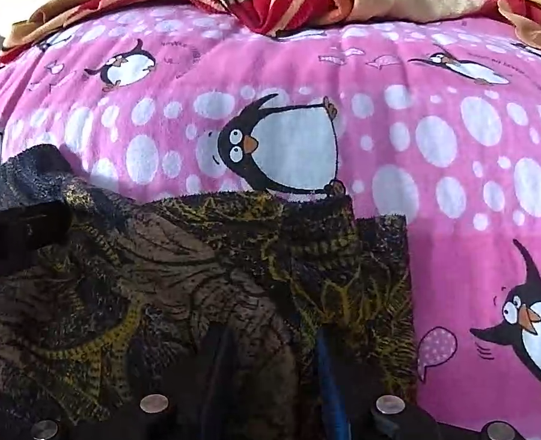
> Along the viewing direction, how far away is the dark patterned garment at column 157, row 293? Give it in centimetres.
About 11.3 centimetres.
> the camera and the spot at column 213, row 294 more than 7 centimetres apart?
Yes.
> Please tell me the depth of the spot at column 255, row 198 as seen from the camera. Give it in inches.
About 4.9 inches.
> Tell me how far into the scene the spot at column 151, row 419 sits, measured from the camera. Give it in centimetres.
About 6.7 centimetres.
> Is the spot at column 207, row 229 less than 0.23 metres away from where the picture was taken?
Yes.
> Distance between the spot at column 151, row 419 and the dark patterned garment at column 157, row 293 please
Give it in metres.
About 0.050 metres.
